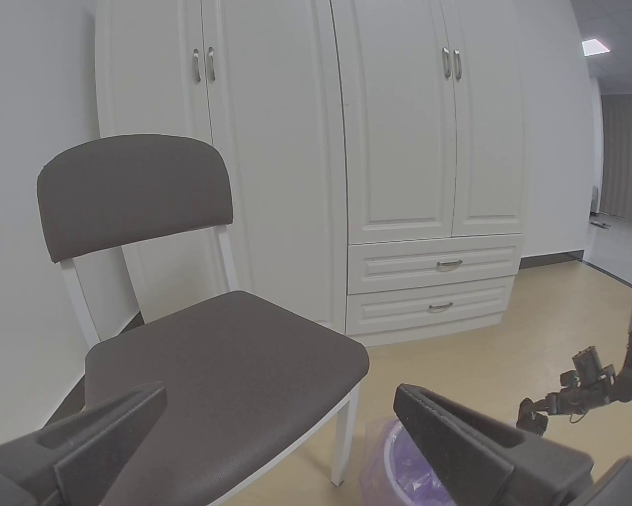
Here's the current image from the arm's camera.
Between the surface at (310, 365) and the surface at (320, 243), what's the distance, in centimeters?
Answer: Best guess: 53.8 cm.
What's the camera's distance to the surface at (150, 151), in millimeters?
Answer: Looks like 403 mm.
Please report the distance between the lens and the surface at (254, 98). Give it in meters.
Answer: Somewhere near 0.668 m.
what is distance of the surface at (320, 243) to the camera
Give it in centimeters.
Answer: The surface at (320, 243) sits about 83.7 cm away.
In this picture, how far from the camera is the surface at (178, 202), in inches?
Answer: About 17.9 in from the camera.
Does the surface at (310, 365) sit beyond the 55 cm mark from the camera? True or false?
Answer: false
